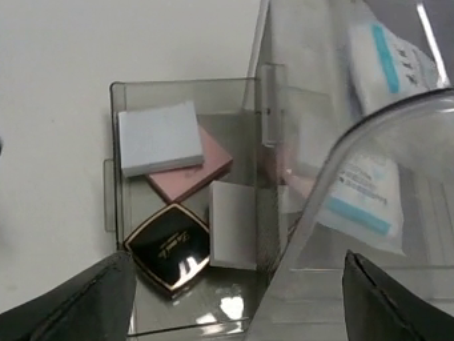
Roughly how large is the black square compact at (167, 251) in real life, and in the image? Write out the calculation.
Real size ≈ 6.6 cm
Edges: (144, 273), (201, 220)
Apparent size = √((201 − 144)² + (273 − 220)²) = 78 px
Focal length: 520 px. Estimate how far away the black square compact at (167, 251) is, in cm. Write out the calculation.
Distance from the camera = focal length × real size / apparent size = 520 × 6.6 / 78 = 44.0 cm
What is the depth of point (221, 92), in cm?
53.4
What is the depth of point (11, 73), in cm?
53.3
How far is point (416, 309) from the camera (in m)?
0.101
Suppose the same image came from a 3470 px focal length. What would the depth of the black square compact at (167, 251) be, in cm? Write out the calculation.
Distance from the camera = focal length × real size / apparent size = 3470 × 6.6 / 78 = 293.6 cm
